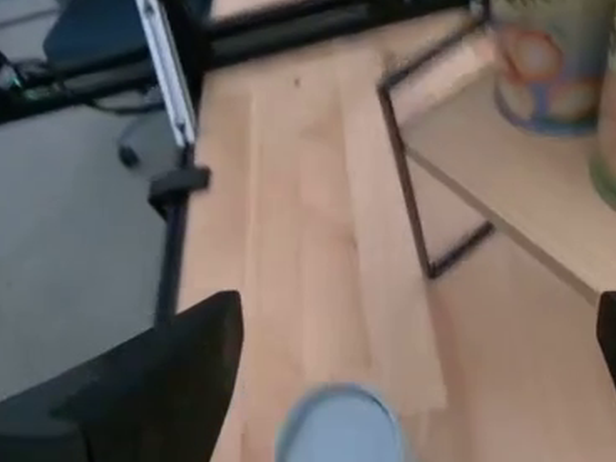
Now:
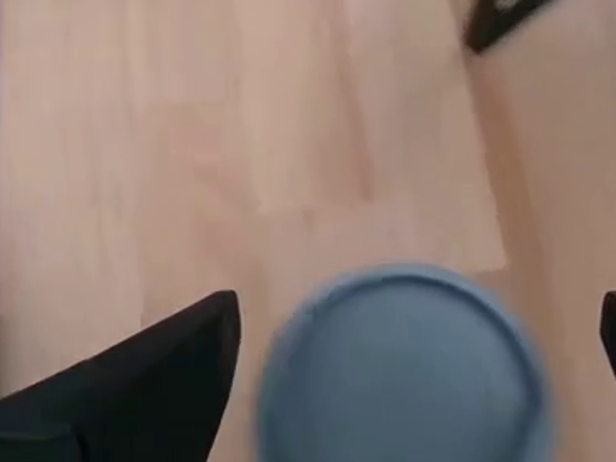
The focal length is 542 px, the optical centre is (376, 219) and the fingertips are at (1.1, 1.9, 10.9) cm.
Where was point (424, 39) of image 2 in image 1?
[401, 272]
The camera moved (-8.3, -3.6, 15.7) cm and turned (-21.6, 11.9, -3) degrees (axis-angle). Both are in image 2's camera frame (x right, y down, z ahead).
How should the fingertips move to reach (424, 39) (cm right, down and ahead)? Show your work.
Match in image 1: (401, 272)
Lens distortion: small
With the camera's turn undone = (401, 272) rotated by (21.6, -11.9, 3) degrees = (288, 60)
Shift in x = 288 - 424 = -136 px
Pixels from centre = 288 - 376 = -88 px
Depth = (focal length · move right - pixels from centre · move ahead) / shift = (542 · (-8.3) - (-88) · 15.7) / (-136) = (-4498.6 - (-1381.6)) / (-136) = -3117 / (-136) = 22.9 cm
Right of the camera = (x - centre x) · depth / focal length = (424 - 376) · 22.9 / 542 = 2.0 cm
Down from the camera = (y - centre y) · depth / focal length = (39 - 219) · 22.9 / 542 = -7.6 cm
From the fingertips = (right, down, depth) - fingertips = (2.0, -7.6, 22.9) - (1.1, 1.9, 10.9) = (0.9, -9.5, 12.0) cm
Between the fingers? no
